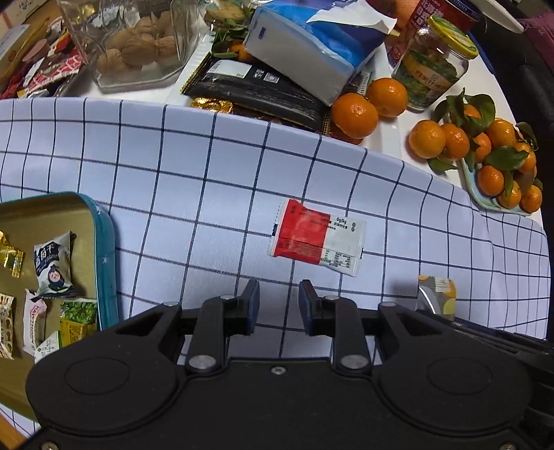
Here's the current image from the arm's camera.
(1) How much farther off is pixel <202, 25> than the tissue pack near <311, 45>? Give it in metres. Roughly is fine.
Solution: 0.07 m
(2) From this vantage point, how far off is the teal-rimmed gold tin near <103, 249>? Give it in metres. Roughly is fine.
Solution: 0.16 m
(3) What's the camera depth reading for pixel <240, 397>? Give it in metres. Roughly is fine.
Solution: 0.05 m
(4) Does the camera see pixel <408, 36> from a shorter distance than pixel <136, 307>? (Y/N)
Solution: N
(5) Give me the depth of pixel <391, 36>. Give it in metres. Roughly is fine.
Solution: 0.29 m
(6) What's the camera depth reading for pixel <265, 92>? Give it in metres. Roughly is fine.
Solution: 0.21 m
